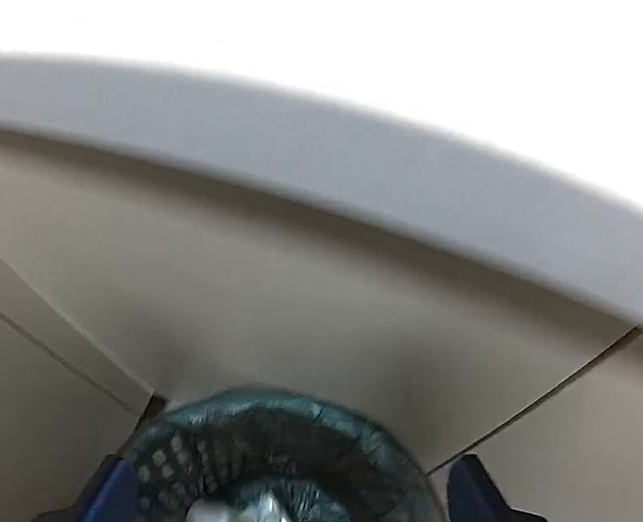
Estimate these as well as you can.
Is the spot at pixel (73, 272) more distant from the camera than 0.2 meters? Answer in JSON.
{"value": true}
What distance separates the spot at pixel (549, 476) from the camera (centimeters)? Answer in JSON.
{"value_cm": 33.9}
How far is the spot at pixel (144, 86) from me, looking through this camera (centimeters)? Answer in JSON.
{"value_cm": 12.6}
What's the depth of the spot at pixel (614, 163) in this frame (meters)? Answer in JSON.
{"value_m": 0.092}
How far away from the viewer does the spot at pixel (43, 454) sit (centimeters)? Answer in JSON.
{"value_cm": 58.3}
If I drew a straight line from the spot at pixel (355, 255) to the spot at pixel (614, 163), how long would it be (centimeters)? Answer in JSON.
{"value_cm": 11.8}
